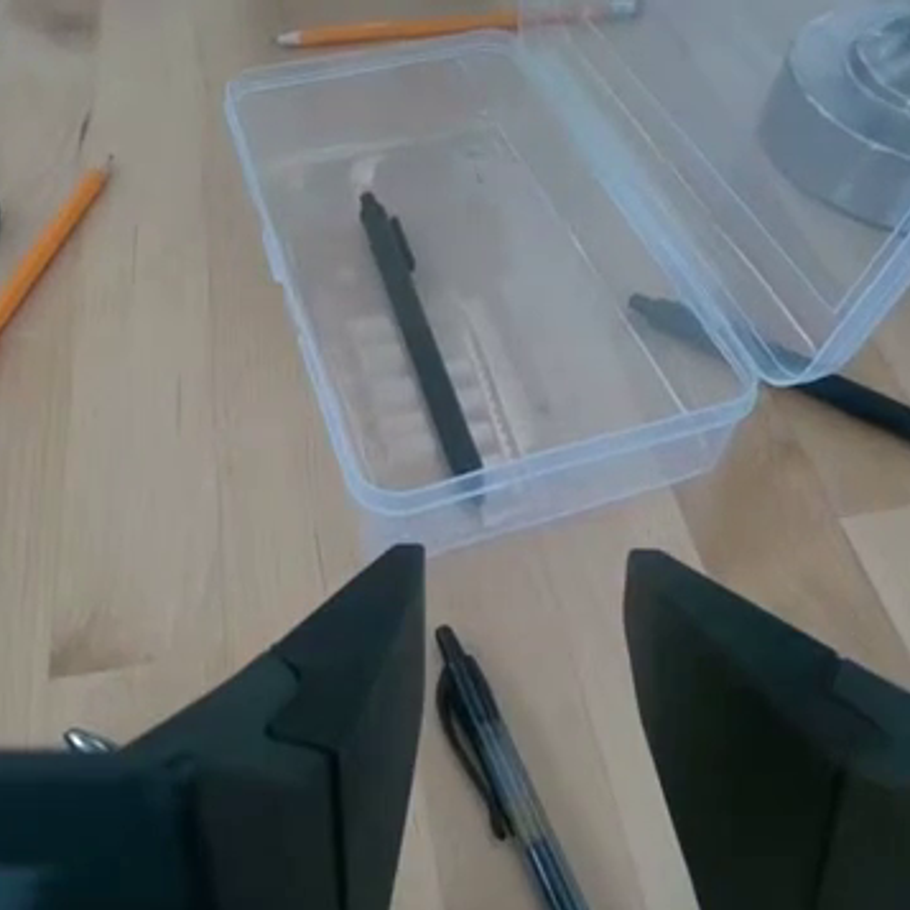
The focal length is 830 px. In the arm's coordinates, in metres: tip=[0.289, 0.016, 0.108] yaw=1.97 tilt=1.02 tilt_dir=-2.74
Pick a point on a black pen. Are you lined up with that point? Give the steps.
Black pen: at (477, 730)
Spot straight below the gripper: (489, 830)
Gap right in the picture ≈ -0.003 m
Gap up in the picture ≈ 0.024 m
Picture right, in the arm's axes = (cos(yaw), sin(yaw)) = (cos(1.97), sin(1.97)) = (-0.389, 0.921)
Picture up, in the arm's axes = (-sin(yaw), cos(yaw)) = (-0.921, -0.389)
Move = gap right × picture right + gap up × picture up = -0.003 × (-0.389, 0.921) + 0.024 × (-0.921, -0.389) = (-0.021, -0.012) m
Goal = tip + move = (0.289, 0.016) + (-0.021, -0.012) = (0.268, 0.004) m
Length of the move = √((-0.021)² + (-0.012)²) = 0.024 m
Lined up (within 0.02 m)? 0.024 ≥ 0.02, so no
